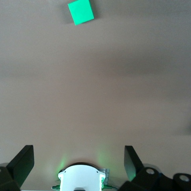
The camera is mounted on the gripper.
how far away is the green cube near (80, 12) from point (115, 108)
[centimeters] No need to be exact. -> I'd say 25 cm.
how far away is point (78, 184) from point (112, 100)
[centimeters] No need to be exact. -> I'd say 35 cm.
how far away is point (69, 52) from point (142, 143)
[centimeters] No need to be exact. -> I'd say 37 cm.
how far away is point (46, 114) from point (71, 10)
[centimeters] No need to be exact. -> I'd say 28 cm.
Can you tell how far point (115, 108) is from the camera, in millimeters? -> Approximately 420 mm.
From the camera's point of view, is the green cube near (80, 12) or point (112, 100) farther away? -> Point (112, 100) is further.
